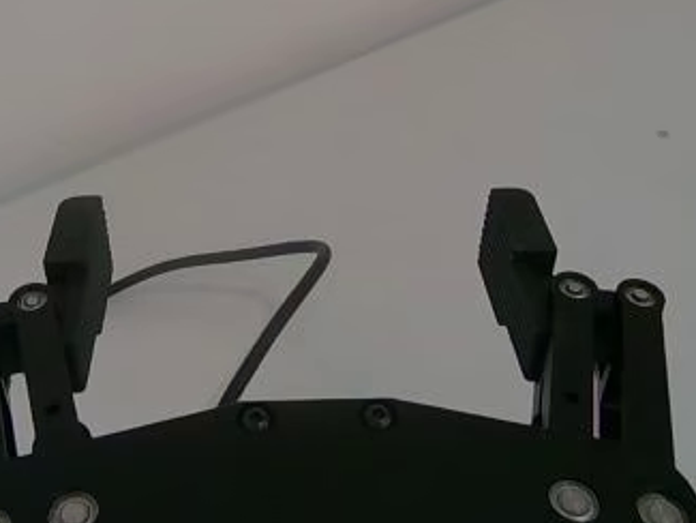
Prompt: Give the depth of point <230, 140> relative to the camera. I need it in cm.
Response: 50.7 cm from the camera.

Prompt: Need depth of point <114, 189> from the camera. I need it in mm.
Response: Depth: 486 mm.

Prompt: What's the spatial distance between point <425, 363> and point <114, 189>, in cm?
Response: My estimate is 22.5 cm.

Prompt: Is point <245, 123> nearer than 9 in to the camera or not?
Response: Nope.

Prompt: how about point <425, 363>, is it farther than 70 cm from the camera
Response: Nope.

